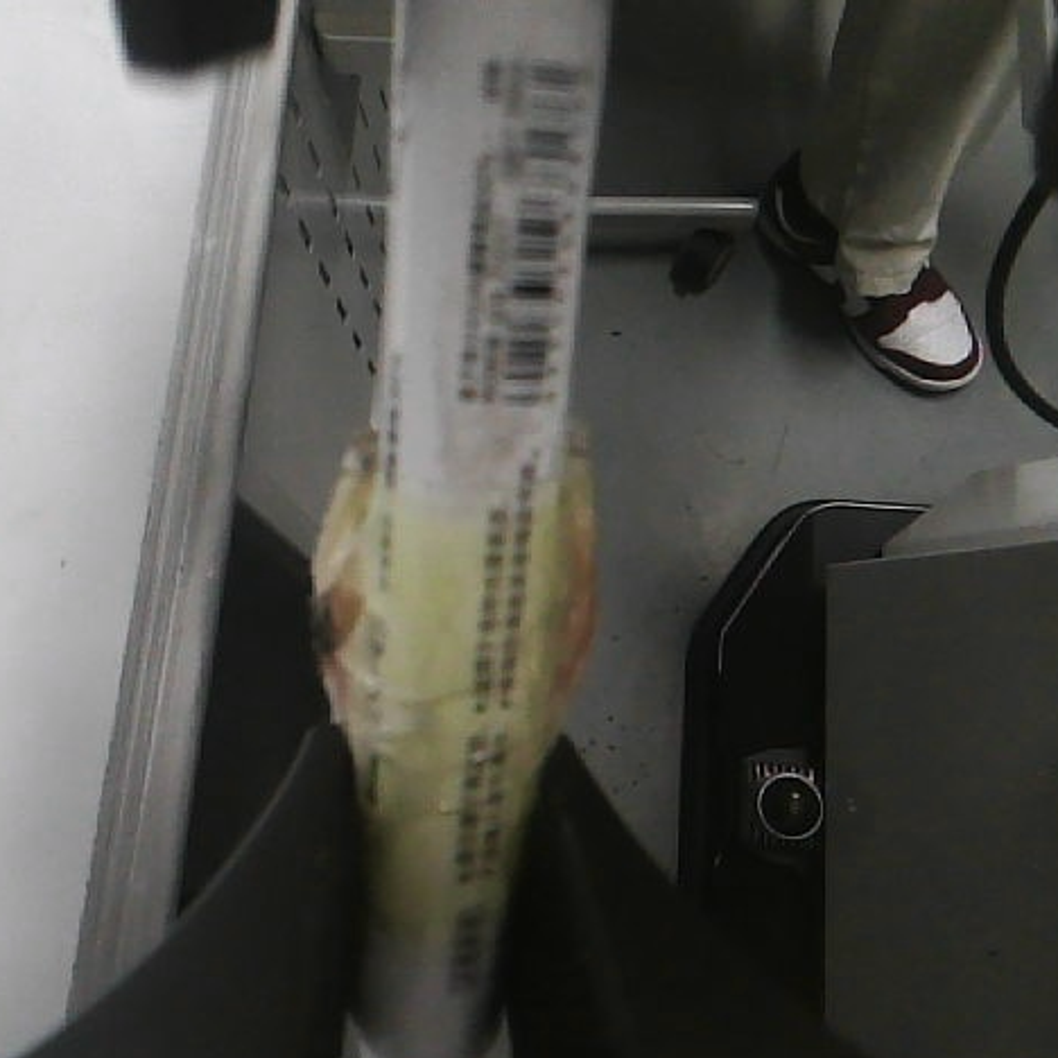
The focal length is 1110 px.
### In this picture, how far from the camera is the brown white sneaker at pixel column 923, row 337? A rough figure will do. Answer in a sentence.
Measured from the camera, the brown white sneaker at pixel column 923, row 337 is 109 cm away.

